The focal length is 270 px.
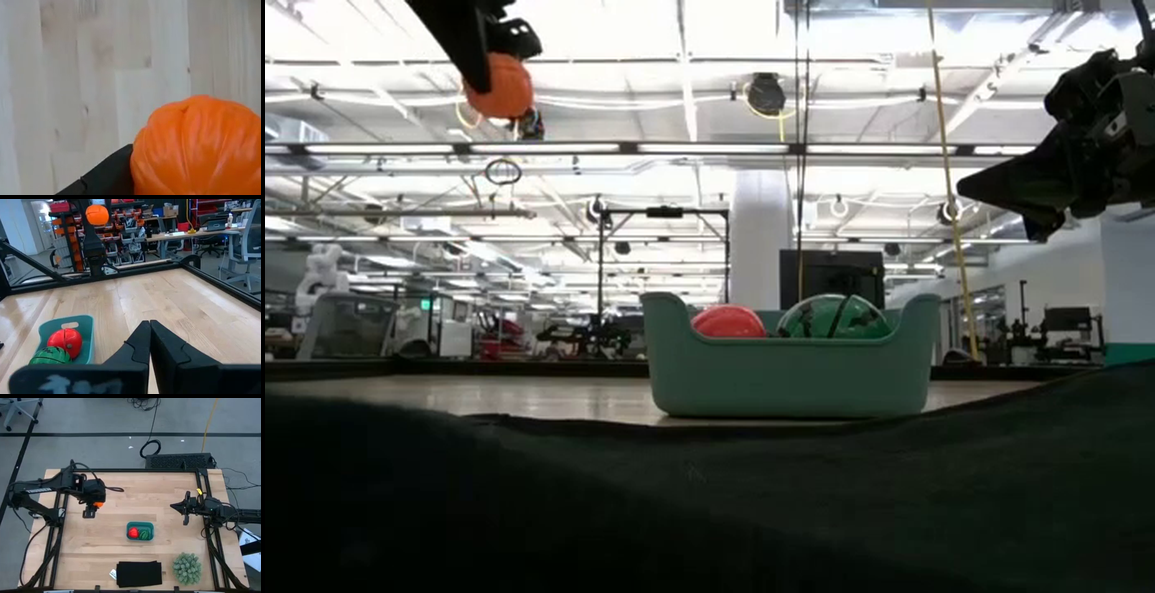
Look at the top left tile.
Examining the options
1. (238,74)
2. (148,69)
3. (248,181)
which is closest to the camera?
(248,181)

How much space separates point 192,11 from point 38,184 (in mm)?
294

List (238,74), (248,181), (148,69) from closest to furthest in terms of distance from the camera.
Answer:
(248,181) → (238,74) → (148,69)

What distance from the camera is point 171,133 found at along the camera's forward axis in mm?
79

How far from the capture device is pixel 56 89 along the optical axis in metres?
0.369

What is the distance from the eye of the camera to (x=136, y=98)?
339 mm

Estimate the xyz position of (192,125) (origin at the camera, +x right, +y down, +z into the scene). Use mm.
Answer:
(18, 8, 77)

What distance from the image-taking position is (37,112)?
377mm

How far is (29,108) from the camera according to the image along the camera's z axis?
0.381 m

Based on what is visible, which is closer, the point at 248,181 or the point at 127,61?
the point at 248,181

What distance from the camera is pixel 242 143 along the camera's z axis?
0.229ft

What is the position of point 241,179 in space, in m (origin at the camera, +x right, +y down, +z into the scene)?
(0.029, 0.022, 0.067)

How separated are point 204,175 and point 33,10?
0.362 m

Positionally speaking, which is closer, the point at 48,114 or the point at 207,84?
the point at 207,84

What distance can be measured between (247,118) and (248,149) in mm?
11

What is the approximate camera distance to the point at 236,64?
0.998 ft

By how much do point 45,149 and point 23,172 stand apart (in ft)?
0.145

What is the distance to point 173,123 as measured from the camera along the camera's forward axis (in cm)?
8.1

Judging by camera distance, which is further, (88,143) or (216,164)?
(88,143)

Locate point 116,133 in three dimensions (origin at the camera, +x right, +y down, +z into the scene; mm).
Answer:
(-16, 45, 347)

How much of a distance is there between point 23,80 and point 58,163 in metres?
0.116

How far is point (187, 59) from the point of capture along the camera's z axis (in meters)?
0.321
